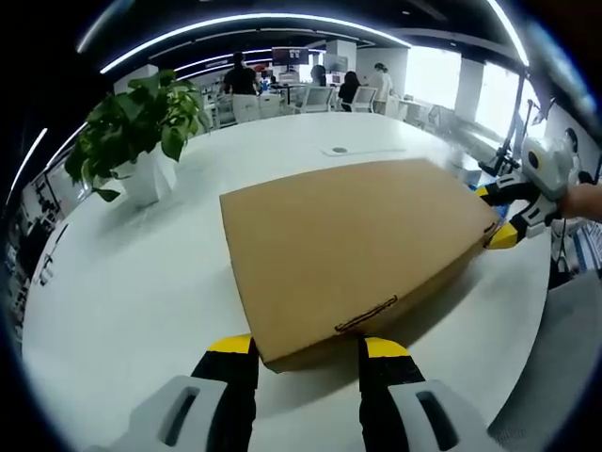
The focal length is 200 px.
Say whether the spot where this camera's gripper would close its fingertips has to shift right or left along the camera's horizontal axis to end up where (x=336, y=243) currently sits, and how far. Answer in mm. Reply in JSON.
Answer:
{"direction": "right", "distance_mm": 20}

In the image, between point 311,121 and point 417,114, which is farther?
point 417,114

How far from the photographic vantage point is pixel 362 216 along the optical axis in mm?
150

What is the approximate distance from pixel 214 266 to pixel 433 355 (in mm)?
275

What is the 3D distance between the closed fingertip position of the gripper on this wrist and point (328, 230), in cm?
6.5

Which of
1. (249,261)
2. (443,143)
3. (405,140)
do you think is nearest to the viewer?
(249,261)

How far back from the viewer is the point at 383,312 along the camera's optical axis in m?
0.105

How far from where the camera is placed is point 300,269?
4.62 inches

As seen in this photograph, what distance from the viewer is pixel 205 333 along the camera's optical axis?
0.173 meters

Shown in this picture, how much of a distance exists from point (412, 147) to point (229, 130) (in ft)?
2.414

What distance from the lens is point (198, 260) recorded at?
0.783 ft

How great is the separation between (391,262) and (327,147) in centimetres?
47.0

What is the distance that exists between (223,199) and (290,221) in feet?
0.249

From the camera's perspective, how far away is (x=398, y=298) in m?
0.105

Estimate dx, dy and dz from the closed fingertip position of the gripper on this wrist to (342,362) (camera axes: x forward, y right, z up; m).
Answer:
(0.034, 0.032, -0.056)

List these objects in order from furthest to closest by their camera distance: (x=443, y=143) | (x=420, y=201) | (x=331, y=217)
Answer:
(x=443, y=143) → (x=420, y=201) → (x=331, y=217)

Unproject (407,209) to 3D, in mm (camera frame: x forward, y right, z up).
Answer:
(159, 86, 32)

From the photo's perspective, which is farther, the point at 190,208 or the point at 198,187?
the point at 198,187

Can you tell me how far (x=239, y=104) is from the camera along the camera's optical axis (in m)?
1.952

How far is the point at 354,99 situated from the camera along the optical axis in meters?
2.253

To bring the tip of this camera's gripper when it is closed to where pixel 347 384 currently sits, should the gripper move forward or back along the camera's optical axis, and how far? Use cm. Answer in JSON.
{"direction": "forward", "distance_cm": 1.9}

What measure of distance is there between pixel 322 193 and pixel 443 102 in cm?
480.4

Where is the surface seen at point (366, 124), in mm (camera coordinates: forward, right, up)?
(727, 245, 528)

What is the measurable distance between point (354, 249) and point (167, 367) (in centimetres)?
22.1

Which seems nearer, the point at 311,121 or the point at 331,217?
the point at 331,217

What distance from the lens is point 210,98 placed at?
11.765ft

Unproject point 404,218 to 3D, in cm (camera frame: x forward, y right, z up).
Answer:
(15.0, 7.8, 2.2)
